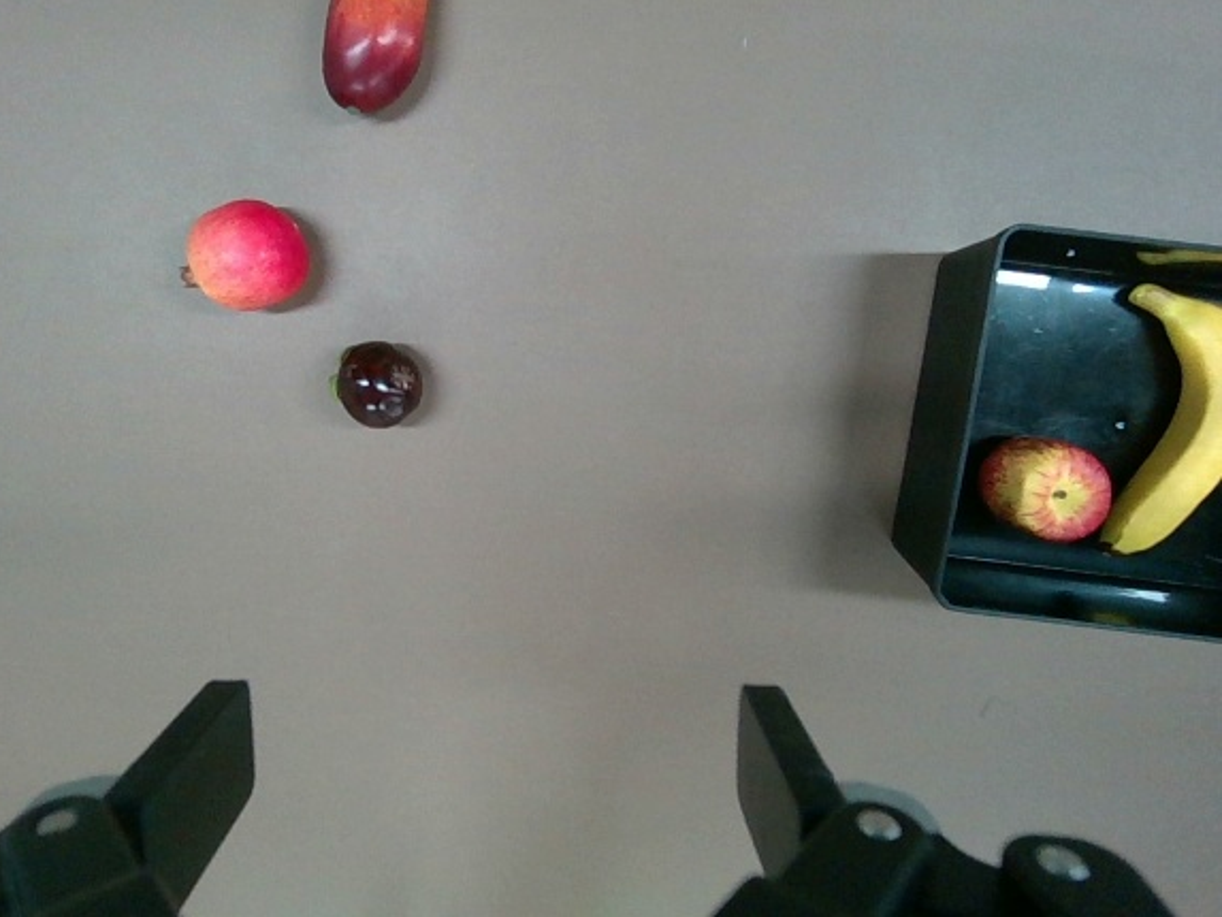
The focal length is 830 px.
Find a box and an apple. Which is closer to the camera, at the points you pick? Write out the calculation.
Box: pixel (1039, 350), depth ≈ 59.7 cm
Apple: pixel (1043, 485), depth ≈ 54.0 cm
Compare the depths: 54.0 < 59.7
Closer: apple
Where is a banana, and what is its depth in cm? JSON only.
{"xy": [1182, 470], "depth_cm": 56.6}
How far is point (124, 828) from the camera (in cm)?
11.0
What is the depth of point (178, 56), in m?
0.593
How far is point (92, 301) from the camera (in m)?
0.618
